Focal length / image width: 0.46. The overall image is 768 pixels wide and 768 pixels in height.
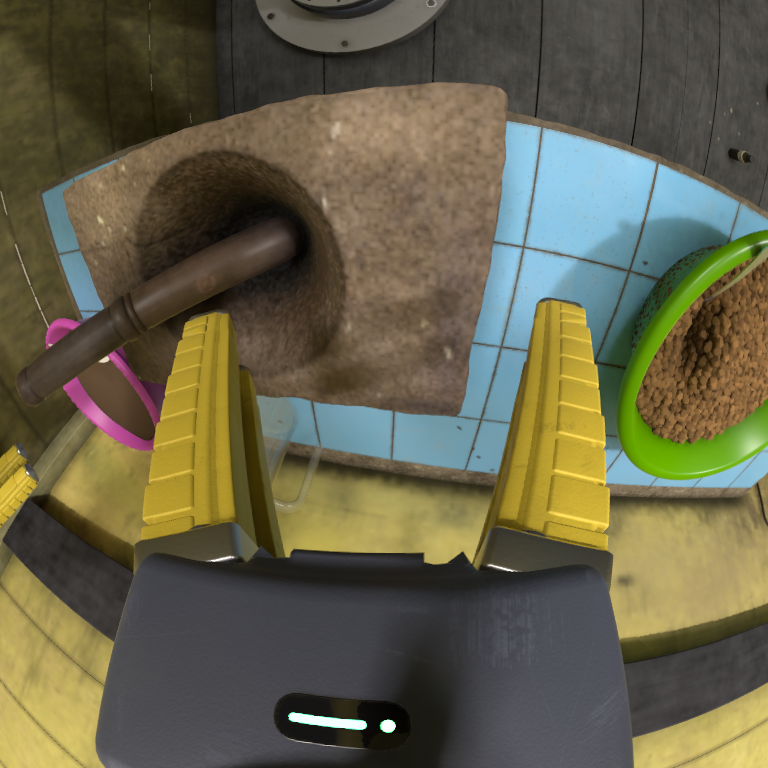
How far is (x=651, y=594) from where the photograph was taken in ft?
1.124

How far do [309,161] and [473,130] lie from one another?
85mm

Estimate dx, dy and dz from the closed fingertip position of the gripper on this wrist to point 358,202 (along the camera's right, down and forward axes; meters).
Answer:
(-0.013, -0.078, 0.022)

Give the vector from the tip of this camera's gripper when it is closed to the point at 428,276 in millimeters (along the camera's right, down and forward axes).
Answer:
(25, -42, 42)

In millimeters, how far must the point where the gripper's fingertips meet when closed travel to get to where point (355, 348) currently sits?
88

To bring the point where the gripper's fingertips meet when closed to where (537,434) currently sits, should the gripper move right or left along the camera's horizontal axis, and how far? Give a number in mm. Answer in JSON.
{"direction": "right", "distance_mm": 36}

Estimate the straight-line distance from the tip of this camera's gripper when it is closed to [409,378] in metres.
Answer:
0.095

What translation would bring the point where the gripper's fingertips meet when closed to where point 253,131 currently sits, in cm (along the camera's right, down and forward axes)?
(-7.0, -11.9, 0.0)

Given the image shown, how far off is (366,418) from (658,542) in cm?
51.3

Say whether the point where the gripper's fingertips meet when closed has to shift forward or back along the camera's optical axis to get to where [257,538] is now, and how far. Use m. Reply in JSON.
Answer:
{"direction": "back", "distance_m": 0.056}

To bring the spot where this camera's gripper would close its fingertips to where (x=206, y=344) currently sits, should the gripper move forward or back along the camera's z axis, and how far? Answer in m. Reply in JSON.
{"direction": "back", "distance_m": 0.033}

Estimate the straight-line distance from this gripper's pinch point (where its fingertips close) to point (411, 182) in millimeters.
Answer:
84

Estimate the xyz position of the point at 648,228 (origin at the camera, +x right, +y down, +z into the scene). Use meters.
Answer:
(0.234, -0.137, 0.227)

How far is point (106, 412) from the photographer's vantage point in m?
0.495

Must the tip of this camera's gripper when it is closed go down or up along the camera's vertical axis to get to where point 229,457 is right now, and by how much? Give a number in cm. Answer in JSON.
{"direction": "down", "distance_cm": 3.5}

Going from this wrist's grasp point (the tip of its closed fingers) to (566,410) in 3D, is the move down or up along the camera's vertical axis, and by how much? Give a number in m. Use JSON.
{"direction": "down", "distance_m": 0.024}

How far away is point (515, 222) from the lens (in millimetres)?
260

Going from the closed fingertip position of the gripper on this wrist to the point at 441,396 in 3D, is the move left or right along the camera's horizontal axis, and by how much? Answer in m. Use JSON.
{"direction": "right", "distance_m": 0.041}

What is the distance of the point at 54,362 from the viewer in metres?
0.181

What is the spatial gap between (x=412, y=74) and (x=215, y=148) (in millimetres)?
854
